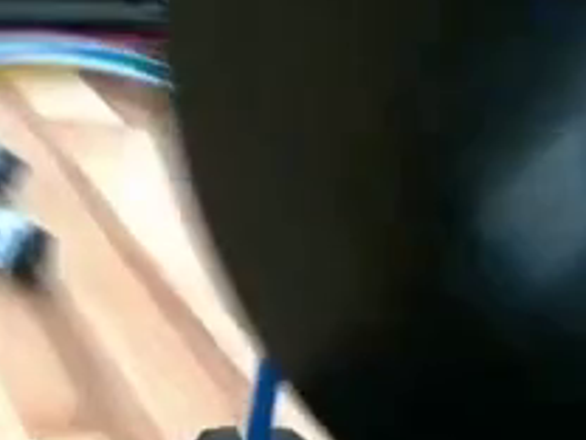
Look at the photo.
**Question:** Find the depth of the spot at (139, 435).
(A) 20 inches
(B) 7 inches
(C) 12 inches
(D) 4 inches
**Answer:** C

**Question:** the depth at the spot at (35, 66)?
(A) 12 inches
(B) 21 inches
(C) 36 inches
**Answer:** B

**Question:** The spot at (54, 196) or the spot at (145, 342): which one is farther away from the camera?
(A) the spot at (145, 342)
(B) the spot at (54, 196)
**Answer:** B

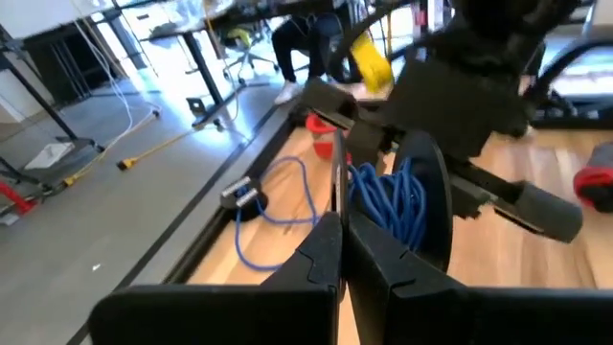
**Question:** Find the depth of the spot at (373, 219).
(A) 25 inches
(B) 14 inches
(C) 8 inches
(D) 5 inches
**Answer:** D

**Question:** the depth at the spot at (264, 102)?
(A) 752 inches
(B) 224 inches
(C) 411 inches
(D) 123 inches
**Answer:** D

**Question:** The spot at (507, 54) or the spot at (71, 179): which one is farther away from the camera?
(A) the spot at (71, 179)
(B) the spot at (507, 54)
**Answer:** A

